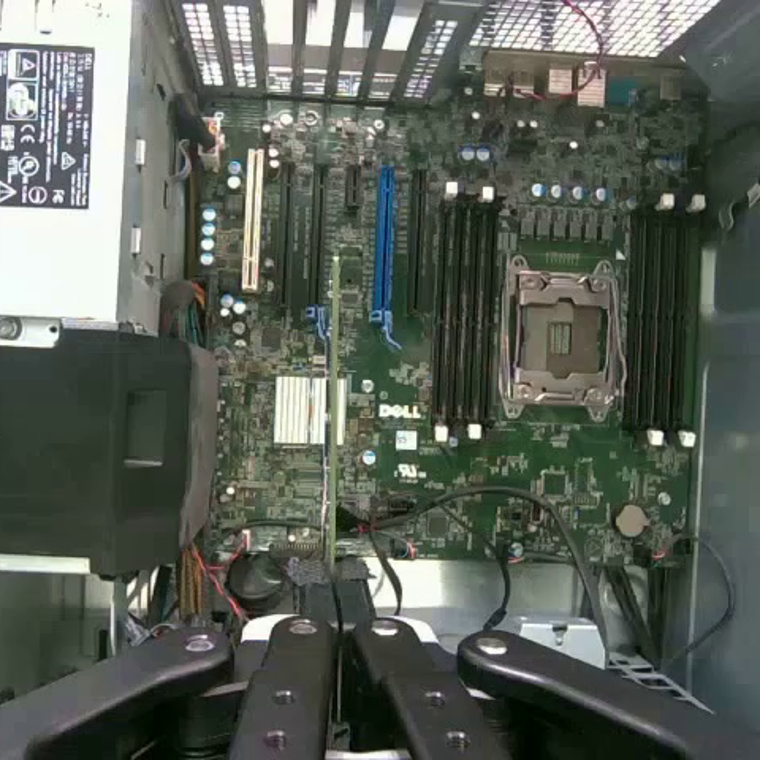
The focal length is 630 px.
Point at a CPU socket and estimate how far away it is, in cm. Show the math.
Pixel: (561, 347)
Edges: (561, 404), (565, 273)
Span in pixels = sqrt((565 - 561)^2 + (404 - 273)^2) = 131 px
Physical span ≈ 8.4 cm
Depth = focal length * physical span / span in pixels = 630 * 8.4 / 131 = 40.4 cm
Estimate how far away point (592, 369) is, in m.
0.396
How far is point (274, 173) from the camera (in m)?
0.398
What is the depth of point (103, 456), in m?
0.239
